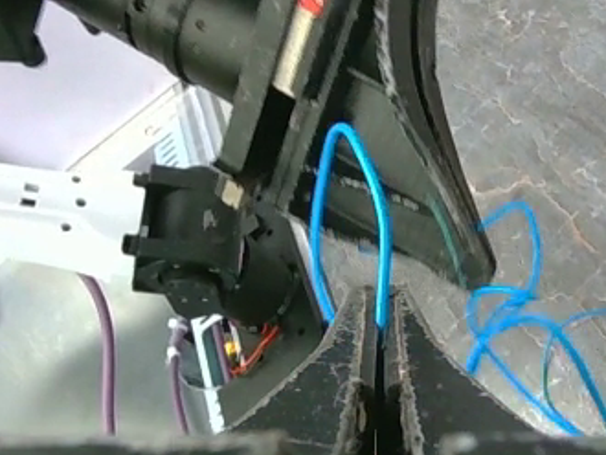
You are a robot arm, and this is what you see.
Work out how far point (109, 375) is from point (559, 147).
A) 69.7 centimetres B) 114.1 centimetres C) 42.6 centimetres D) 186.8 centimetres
C) 42.6 centimetres
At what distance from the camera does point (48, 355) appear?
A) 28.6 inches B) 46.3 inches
A) 28.6 inches
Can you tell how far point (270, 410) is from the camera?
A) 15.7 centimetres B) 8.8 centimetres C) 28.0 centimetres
B) 8.8 centimetres
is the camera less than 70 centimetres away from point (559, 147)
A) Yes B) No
A) Yes
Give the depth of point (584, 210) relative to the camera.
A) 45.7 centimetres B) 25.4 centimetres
A) 45.7 centimetres
